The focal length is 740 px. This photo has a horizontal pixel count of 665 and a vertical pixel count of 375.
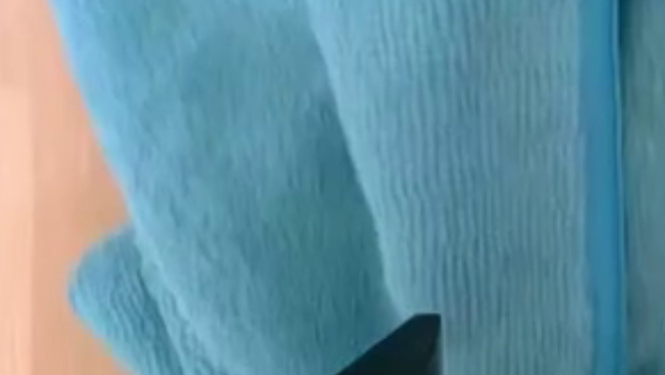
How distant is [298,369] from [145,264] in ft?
0.140

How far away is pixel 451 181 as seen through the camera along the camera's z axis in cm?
13.2

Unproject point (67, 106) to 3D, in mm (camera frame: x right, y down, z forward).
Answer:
(-62, -19, 194)

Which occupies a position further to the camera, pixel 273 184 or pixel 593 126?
pixel 273 184

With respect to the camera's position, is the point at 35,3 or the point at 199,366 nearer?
the point at 199,366

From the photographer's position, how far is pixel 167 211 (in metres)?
0.159

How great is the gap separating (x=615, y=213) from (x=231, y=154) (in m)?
0.076

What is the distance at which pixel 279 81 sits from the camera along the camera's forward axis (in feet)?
0.503

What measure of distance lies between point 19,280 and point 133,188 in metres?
0.058

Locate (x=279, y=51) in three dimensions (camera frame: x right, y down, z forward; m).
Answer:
(-0.010, -0.027, 0.154)

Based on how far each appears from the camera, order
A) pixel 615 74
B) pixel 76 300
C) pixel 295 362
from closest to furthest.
pixel 615 74, pixel 295 362, pixel 76 300

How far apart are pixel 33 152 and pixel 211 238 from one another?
6.9 cm

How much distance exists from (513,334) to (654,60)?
2.18 inches

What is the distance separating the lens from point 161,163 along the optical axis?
160 millimetres

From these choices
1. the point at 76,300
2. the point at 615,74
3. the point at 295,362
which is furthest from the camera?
the point at 76,300

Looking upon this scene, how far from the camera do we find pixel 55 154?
196mm

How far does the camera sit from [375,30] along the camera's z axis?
5.31 inches

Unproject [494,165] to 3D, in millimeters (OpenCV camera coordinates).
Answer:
(29, -4, 129)

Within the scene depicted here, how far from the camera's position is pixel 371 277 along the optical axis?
5.77 inches

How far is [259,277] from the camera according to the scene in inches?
5.96

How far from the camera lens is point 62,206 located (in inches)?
7.69

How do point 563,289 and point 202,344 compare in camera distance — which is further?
point 202,344

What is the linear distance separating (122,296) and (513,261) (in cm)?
9.0
